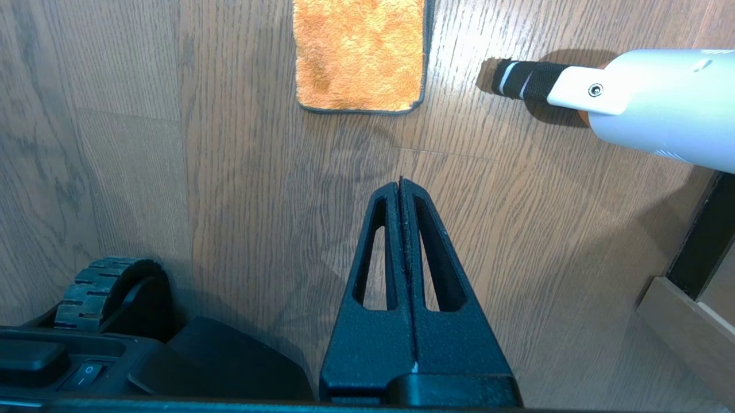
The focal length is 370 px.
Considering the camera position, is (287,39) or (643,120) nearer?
(643,120)

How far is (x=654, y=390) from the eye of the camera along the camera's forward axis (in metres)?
0.54

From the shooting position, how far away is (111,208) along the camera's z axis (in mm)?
474

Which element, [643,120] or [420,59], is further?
[420,59]

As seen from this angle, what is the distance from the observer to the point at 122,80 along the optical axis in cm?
41.1

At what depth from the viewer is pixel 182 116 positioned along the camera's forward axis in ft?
1.38

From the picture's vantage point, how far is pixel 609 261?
45.6 cm

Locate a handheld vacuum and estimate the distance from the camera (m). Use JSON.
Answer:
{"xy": [631, 92], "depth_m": 0.256}

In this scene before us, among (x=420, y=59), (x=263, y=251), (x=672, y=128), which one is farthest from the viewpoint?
(x=263, y=251)

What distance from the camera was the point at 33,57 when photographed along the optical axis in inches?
16.09

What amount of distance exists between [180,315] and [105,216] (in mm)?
168

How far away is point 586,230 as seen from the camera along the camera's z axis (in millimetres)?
441

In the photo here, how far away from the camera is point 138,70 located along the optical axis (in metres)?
0.41

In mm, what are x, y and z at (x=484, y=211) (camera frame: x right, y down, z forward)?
(139, 2, 439)

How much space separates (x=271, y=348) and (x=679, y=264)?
539 mm

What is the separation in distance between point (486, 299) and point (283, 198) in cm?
29.2

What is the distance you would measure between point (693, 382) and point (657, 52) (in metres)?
0.52

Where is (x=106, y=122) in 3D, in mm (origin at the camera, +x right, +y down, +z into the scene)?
(-306, -102, 430)
